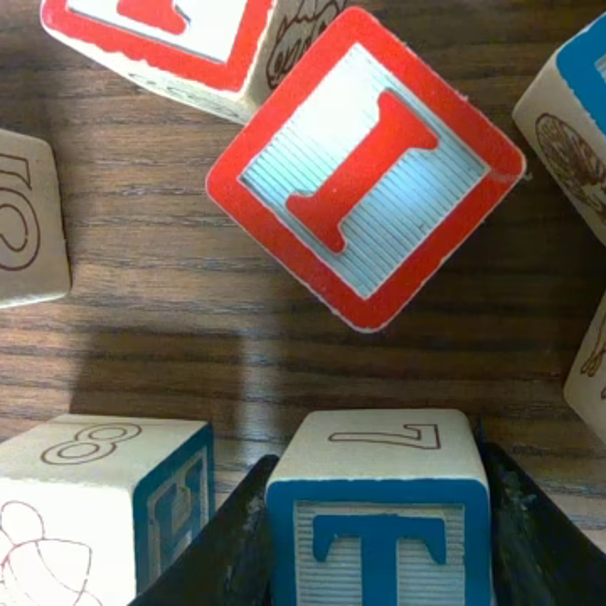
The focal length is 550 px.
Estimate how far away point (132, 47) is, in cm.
7.0
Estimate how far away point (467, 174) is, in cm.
6.7
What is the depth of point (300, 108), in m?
0.07
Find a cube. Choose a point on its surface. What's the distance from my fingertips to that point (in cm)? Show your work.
Where the fingertips would meet: pixel (365, 501), depth ≈ 9.5 cm
Cube: pixel (377, 487), depth ≈ 7.3 cm
Ahead = object depth - fingertip depth = 7.3 - 9.5 = -2.2 cm
Right of the fingertips ≈ 0.2 cm
Down from the fingertips ≈ -1.0 cm
Distance = √(ahead² + right² + down²) = √((-2.2)² + 0.2² + (-1.0)²) = 2.4 cm
